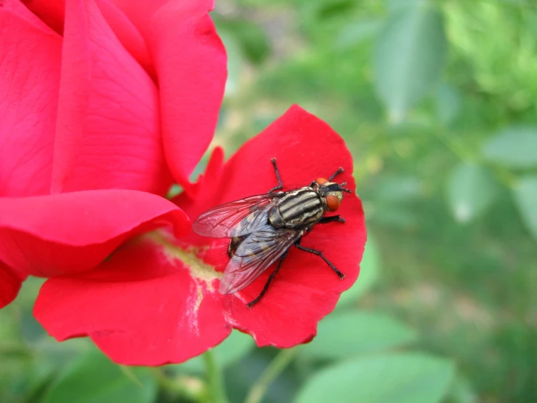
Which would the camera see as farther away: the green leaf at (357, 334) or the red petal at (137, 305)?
The green leaf
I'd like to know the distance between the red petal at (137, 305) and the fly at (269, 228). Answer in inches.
About 0.9 inches
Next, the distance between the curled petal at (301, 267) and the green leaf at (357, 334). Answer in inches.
About 2.2 inches
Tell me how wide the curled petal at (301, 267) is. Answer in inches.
About 0.8 inches
